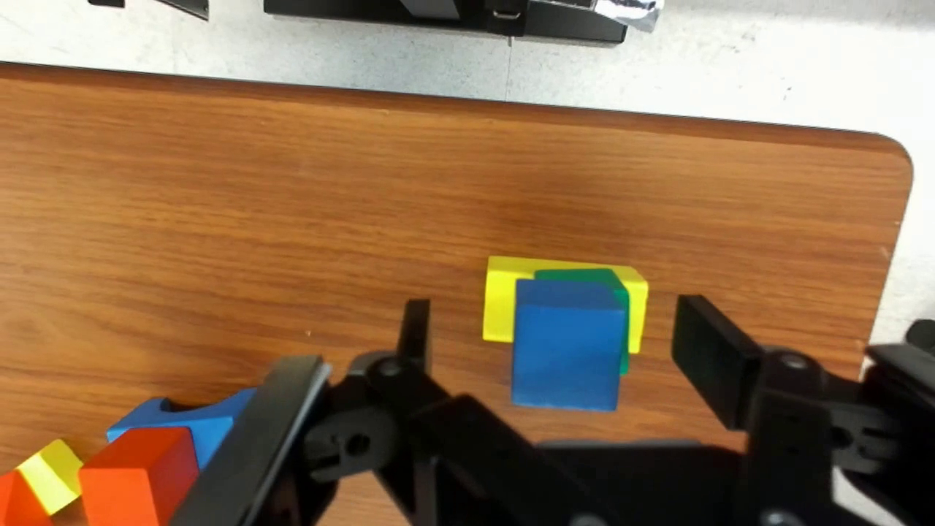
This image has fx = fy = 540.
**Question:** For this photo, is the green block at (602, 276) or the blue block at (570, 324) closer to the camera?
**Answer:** The blue block

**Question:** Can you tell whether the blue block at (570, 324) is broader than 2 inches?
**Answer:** No

